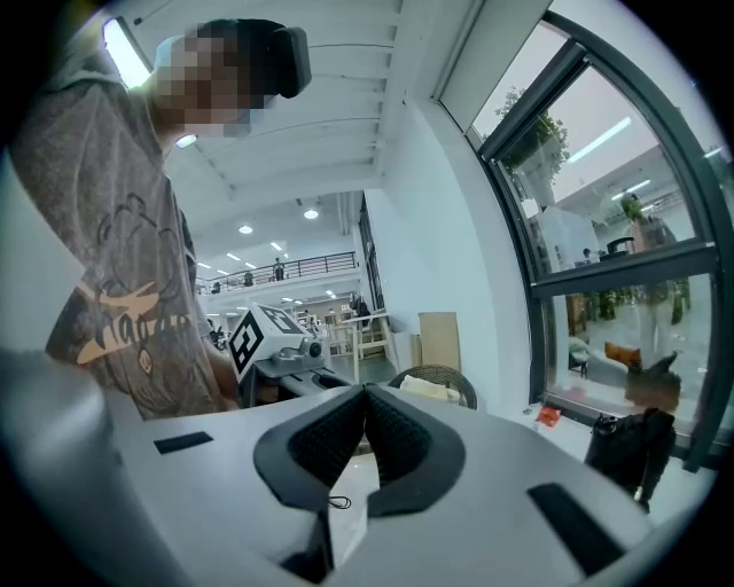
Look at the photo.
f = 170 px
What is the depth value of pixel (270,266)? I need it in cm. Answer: 534 centimeters
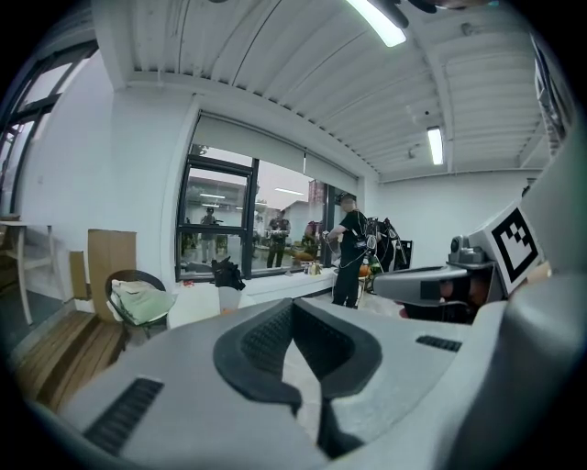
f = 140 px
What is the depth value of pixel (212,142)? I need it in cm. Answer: 144 centimeters
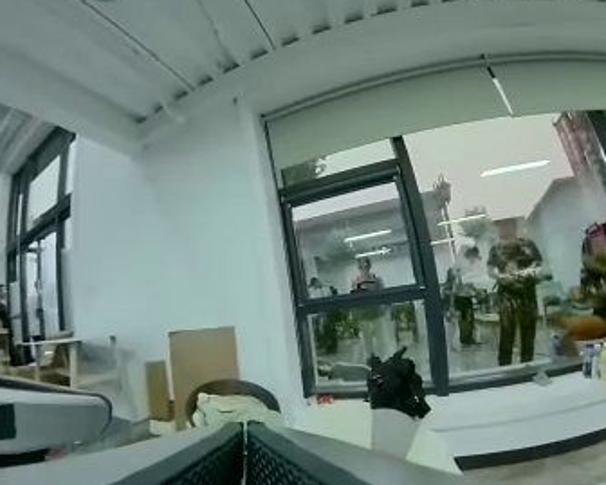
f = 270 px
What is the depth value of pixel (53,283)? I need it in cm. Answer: 289 centimeters
